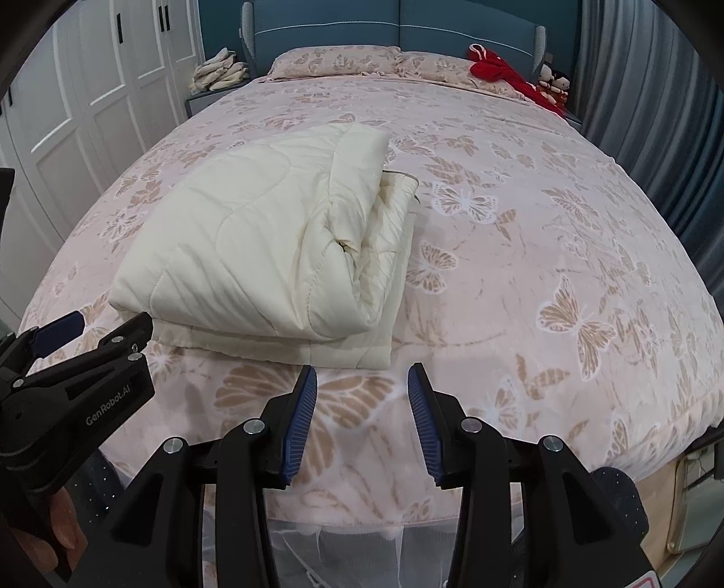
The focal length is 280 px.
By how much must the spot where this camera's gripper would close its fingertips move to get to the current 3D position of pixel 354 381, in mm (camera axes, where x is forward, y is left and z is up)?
(98, 9, -27)

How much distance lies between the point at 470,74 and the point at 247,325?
1577 millimetres

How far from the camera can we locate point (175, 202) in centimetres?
19.0

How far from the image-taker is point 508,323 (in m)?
0.261

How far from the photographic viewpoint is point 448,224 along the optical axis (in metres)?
0.348

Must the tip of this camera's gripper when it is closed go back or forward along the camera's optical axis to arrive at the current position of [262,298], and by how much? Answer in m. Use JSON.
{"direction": "forward", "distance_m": 0.023}

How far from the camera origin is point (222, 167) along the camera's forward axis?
211 millimetres

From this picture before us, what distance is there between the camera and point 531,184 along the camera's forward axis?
0.443 m

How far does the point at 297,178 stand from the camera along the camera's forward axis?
199 millimetres

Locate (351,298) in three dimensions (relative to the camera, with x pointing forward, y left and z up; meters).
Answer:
(0.140, 0.006, 0.003)

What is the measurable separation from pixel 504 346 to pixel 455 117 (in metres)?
0.726

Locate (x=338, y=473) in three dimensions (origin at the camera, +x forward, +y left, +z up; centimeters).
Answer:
(18.7, 1.9, -12.9)

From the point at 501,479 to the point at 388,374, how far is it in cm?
17.8

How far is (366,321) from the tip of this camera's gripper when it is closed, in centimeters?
3.4

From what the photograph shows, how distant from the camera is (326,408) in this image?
0.698 feet

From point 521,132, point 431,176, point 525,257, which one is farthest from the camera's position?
point 521,132

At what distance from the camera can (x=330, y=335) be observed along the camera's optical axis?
0.514 ft

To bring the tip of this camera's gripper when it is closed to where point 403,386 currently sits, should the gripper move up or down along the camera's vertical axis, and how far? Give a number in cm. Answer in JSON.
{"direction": "down", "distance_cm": 3.1}

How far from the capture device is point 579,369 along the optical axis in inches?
8.82

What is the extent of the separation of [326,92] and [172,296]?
991 mm

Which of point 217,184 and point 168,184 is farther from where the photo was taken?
point 168,184

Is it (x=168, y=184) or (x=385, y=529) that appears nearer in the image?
(x=385, y=529)

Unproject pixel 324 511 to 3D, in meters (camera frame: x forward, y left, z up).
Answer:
(0.173, 0.031, -0.159)

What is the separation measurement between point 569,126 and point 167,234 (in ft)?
5.343

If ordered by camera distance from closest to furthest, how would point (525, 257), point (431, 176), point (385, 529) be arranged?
point (385, 529)
point (525, 257)
point (431, 176)

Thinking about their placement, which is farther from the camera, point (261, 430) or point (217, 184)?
point (217, 184)

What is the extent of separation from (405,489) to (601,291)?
1.167 ft
